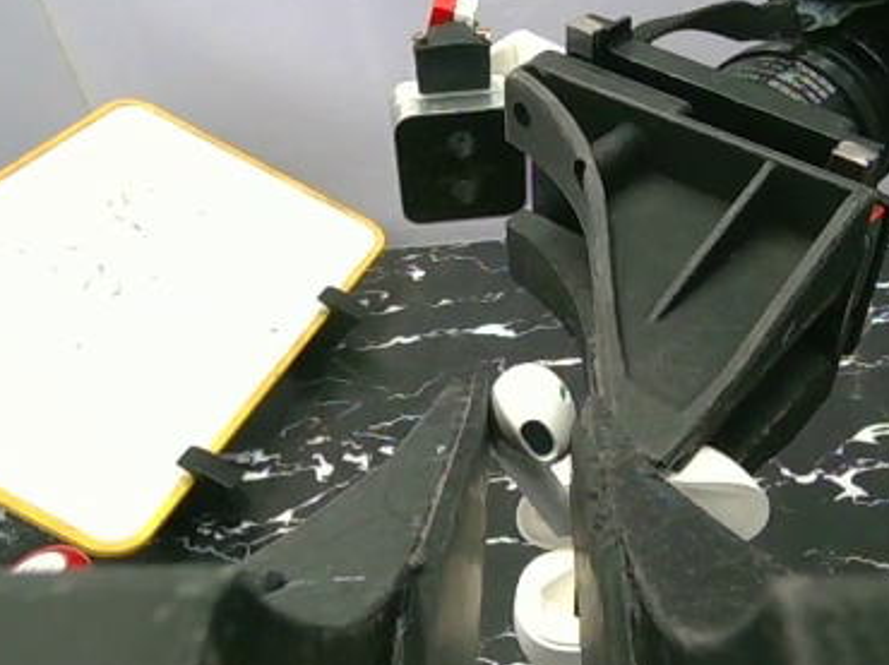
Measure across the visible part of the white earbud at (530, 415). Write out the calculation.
Actual size ≈ 1.2 cm
Edges: (507, 439), (563, 383)
Size in the image = √((563 − 507)² + (439 − 383)²) = 79 px
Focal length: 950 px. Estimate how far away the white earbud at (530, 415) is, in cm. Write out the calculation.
Distance = focal length × actual size ÷ size in the image = 950 × 1.2 ÷ 79 = 14.4 cm
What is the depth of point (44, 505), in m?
0.429
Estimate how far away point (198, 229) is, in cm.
58.8
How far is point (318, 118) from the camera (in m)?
0.698
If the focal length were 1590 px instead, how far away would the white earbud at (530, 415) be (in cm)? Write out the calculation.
Distance = focal length × actual size ÷ size in the image = 1590 × 1.2 ÷ 79 = 24.2 cm
